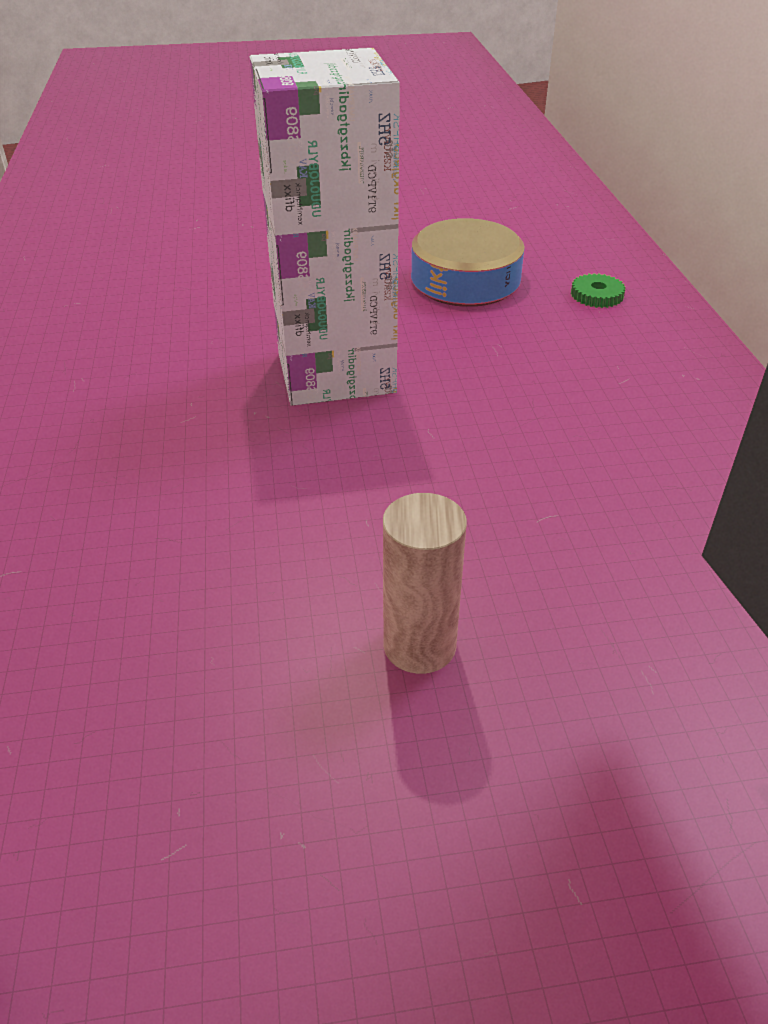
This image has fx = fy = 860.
distance from the cylinder at (422, 580) to the can at (467, 262) is roughly 34.4 centimeters
Looking at the box at (331, 218) and the gear at (598, 290), what sits nearer the lens is the box.
The cylinder at (422, 580) sits 35.1 centimeters from the camera.
